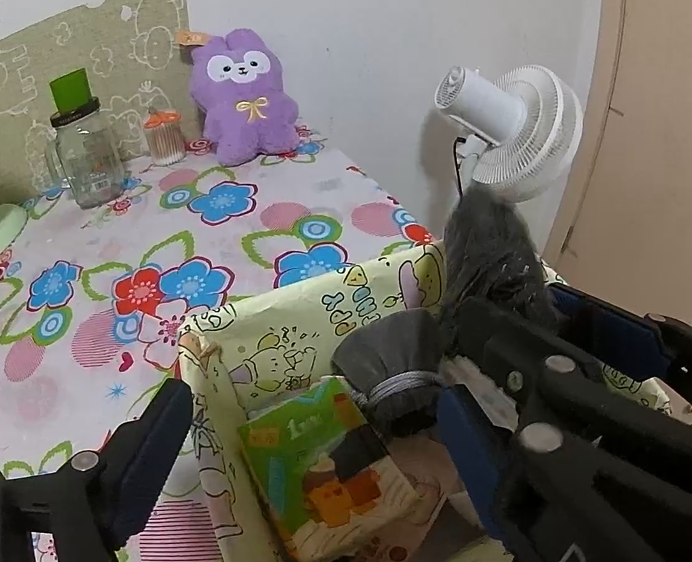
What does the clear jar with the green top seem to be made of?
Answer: It seems to be made of glass.
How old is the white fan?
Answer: Can't tell from the photo.
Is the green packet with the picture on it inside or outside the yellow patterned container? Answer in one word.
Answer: Inside
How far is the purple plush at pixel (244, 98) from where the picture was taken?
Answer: ~46.3 centimeters
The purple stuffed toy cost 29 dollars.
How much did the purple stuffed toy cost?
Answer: The purple stuffed toy cost 29 dollars.
